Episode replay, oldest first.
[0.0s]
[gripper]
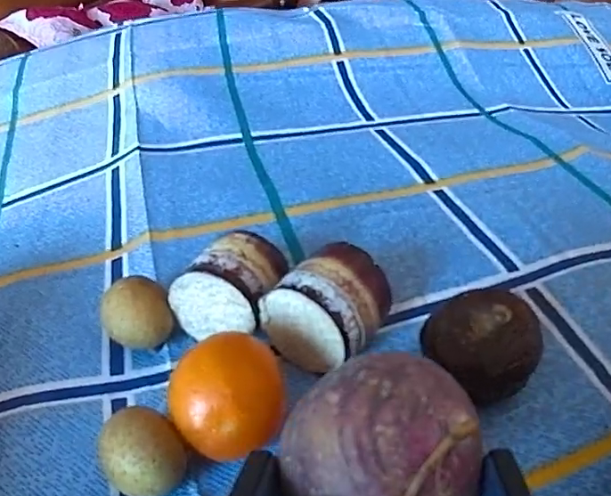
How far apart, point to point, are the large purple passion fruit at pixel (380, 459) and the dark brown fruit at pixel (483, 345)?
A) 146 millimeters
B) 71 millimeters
B)
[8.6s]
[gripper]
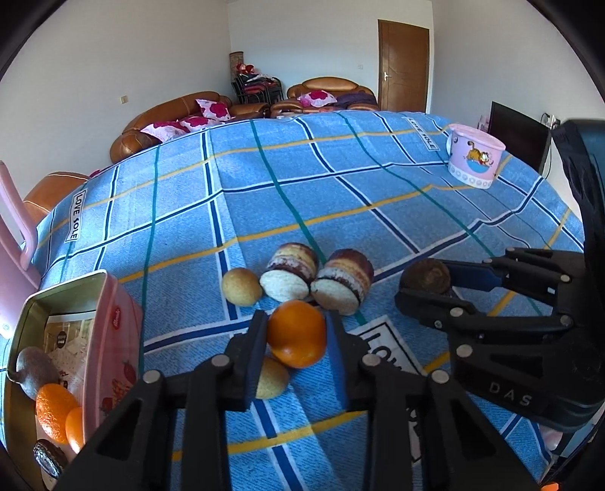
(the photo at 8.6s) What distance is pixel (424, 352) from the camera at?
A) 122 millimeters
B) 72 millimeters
A)
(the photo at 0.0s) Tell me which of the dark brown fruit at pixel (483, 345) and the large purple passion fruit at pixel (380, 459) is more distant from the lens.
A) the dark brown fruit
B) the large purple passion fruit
A)
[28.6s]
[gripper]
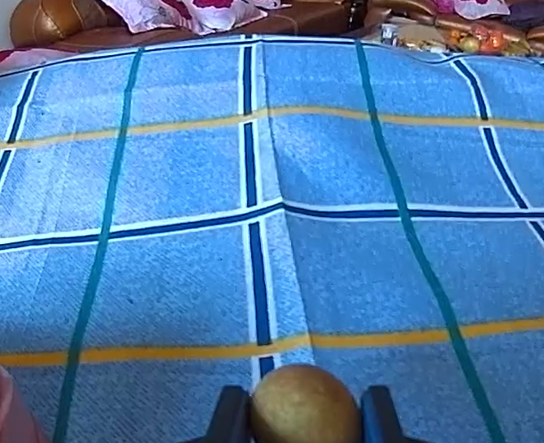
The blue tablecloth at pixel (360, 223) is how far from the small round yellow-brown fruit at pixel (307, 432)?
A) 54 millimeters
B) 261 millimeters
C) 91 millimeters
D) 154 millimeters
D)
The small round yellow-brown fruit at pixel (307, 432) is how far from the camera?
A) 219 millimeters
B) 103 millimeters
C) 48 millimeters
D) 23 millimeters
B)
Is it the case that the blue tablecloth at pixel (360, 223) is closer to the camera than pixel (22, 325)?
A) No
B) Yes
A)
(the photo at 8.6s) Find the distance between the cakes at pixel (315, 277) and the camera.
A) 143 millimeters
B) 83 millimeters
A)
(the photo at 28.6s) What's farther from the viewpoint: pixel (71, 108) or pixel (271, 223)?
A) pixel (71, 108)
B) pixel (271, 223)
A)
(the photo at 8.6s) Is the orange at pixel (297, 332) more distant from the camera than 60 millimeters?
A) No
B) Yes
B)
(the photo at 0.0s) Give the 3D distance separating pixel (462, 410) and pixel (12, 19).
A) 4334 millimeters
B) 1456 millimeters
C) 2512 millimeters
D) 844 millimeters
C)
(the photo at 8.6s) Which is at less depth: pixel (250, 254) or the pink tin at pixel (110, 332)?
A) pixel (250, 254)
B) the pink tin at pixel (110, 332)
B)
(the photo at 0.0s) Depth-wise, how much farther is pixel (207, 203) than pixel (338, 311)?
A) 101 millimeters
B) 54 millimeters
A)
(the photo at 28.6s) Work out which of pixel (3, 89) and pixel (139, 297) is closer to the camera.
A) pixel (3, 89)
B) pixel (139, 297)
B)
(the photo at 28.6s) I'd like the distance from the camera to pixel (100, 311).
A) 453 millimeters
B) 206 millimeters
B)
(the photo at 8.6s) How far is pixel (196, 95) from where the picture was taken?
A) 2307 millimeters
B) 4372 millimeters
A)
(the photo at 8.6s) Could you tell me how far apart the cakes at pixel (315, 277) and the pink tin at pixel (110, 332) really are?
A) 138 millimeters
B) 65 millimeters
A)
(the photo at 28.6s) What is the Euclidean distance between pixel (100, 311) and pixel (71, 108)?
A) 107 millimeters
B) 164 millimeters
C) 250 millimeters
B)
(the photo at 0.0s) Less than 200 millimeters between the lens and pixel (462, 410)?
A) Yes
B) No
A)
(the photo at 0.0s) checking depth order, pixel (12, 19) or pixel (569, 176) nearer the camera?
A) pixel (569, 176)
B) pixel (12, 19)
A)
